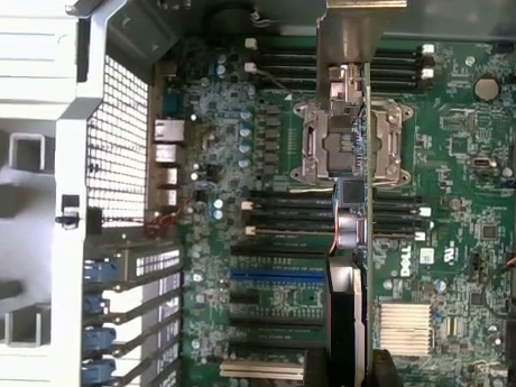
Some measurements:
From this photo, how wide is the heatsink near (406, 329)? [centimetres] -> ~4.4 cm
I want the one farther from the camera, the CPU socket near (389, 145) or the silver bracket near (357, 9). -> the CPU socket
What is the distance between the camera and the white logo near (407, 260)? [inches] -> ~15.0 in
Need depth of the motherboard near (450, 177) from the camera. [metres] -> ~0.379 m
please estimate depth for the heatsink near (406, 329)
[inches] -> ~14.8 in
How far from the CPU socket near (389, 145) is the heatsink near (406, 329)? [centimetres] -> ~15.6 cm
